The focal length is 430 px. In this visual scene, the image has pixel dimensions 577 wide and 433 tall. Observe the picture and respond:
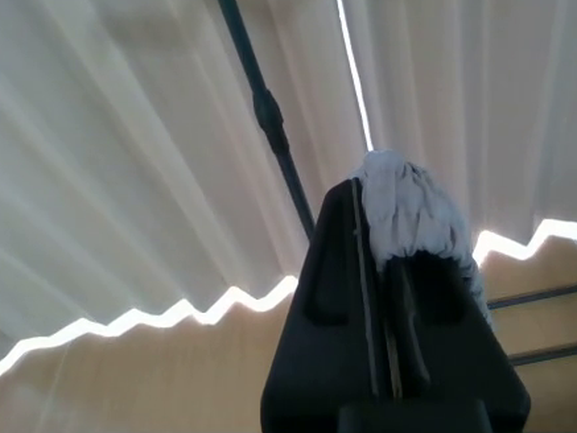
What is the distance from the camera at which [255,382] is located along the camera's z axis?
1.227m

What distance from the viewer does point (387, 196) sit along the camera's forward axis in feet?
0.305

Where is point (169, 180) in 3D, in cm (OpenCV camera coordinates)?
(-27.3, -8.7, 104.4)

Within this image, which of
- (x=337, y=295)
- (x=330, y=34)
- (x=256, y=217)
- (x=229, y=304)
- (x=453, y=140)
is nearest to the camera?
(x=337, y=295)

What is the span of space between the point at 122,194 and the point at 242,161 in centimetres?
30.3

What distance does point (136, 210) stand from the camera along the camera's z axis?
110.2 centimetres

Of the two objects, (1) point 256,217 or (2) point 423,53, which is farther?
(1) point 256,217

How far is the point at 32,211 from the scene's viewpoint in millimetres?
1093

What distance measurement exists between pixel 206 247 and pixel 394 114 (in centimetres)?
65.3

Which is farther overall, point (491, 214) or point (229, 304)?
point (229, 304)

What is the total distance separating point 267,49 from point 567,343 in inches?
38.88

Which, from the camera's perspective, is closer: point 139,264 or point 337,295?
point 337,295

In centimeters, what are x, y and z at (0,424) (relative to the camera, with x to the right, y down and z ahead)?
(-85.1, 62.1, 140.0)

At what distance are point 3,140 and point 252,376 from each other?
82.5cm

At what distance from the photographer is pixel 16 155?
978 millimetres

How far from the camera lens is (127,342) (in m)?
1.448

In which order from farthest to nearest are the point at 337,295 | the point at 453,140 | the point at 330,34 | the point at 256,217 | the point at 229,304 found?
the point at 229,304 → the point at 256,217 → the point at 453,140 → the point at 330,34 → the point at 337,295

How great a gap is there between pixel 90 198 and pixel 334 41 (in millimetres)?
672

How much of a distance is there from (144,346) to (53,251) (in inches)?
16.23

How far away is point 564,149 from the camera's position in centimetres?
97.3

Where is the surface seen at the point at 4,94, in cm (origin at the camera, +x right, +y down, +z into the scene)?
(-52.6, -22.9, 86.8)

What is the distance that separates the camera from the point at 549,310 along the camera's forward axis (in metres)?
1.079

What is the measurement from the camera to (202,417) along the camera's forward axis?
3.975 feet
